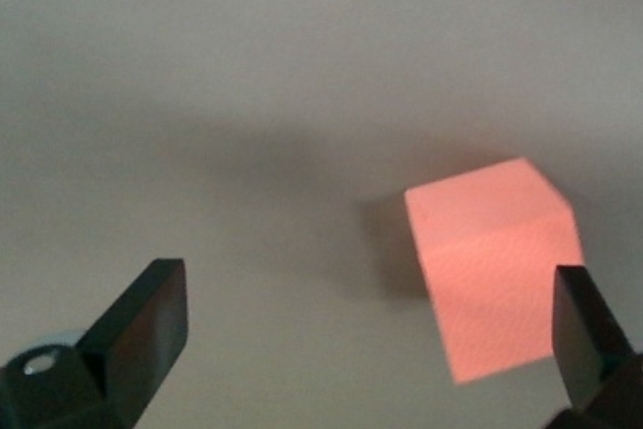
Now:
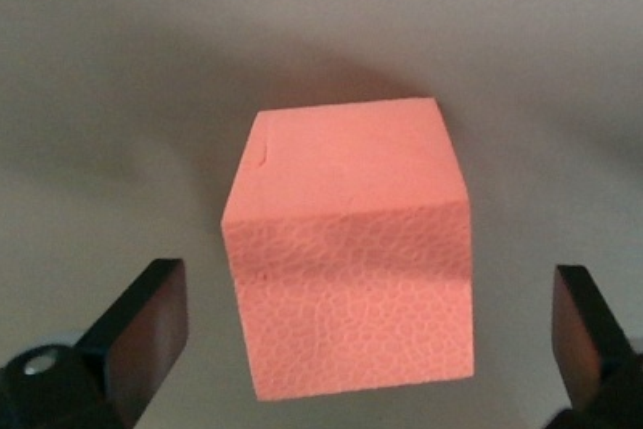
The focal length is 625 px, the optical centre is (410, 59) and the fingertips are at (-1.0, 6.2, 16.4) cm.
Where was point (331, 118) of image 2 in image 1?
[460, 184]
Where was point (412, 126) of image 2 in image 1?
[516, 177]
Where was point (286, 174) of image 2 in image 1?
[447, 219]
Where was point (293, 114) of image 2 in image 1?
[433, 186]
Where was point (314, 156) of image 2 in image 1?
[461, 208]
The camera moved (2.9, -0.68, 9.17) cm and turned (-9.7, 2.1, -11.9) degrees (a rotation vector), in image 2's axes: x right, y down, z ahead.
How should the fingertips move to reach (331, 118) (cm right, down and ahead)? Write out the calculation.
Same point in image 1: (460, 184)
Lens distortion: small
With the camera's turn undone = (460, 184) rotated by (9.7, -2.1, 11.9) degrees = (421, 82)
Parallax in x = 421 − 331 = 90 px
Pixels from centre = 421 − 410 = 11 px
Depth = (focal length × move right − pixels from centre × move ahead) / parallax = (625 × 2.9 − 11 × 9.17) / 90 = (1812.5 − 100.87) / 90 = 1711.63 / 90 = 19.0 cm
Right of the camera = (x − centre x) × depth / focal length = (331 − 410) × 19.0 / 625 = -2.4 cm
Down from the camera = (y − centre y) × depth / focal length = (118 − 59) × 19.0 / 625 = 1.8 cm
Offset = (right, down, depth) − fingertips = (-2.4, 1.8, 19.0) − (-1.0, 6.2, 16.4) = (-1.4, -4.4, 2.6) cm
Is that point where the fingertips would close? no
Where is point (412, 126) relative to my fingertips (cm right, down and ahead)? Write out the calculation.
Same point in image 1: (516, 177)
Lens distortion: small
With the camera's turn undone = (516, 177) rotated by (9.7, -2.1, 11.9) degrees = (476, 87)
Parallax in x = 476 − 412 = 64 px
Pixels from centre = 476 − 410 = 66 px
Depth = (focal length × move right − pixels from centre × move ahead) / parallax = (625 × 2.9 − 66 × 9.17) / 64 = (1812.5 − 605.22) / 64 = 1207.28 / 64 = 18.9 cm
Right of the camera = (x − centre x) × depth / focal length = (412 − 410) × 18.9 / 625 = 0.1 cm
Down from the camera = (y − centre y) × depth / focal length = (126 − 59) × 18.9 / 625 = 2.0 cm
Offset = (right, down, depth) − fingertips = (0.1, 2.0, 18.9) − (-1.0, 6.2, 16.4) = (1.1, -4.2, 2.5) cm
Is that point where the fingertips would close? no
